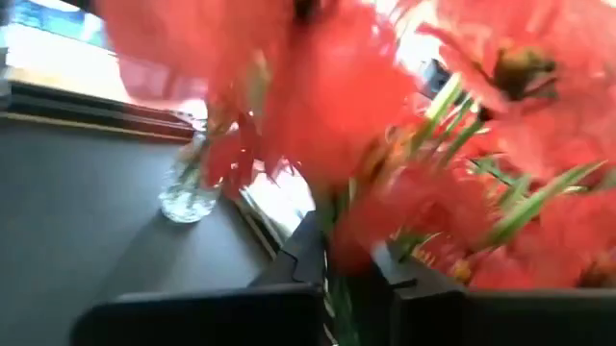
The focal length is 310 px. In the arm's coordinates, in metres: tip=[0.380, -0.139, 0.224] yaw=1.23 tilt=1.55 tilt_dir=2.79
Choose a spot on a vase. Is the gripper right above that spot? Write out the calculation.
Vase: pixel (189, 197)
Spot straight below the gripper: below the picture
Error right in the picture ≈ -0.097 m
Error up in the picture ≈ 0.262 m
Picture right, in the arm's axes = (cos(yaw), sin(yaw)) = (cos(1.23), sin(1.23)) = (0.334, 0.942)
Picture up, in the arm's axes = (-sin(yaw), cos(yaw)) = (-0.942, 0.334)
Move = error right × picture right + error up × picture up = -0.097 × (0.334, 0.942) + 0.262 × (-0.942, 0.334) = (-0.279, -0.004) m
Target = tip + move = (0.380, -0.139) + (-0.279, -0.004) = (0.101, -0.143) m
Length of the move = √((-0.279)² + (-0.004)²) = 0.279 m
Lined up (within 0.02 m)? 0.279 ≥ 0.02, so no
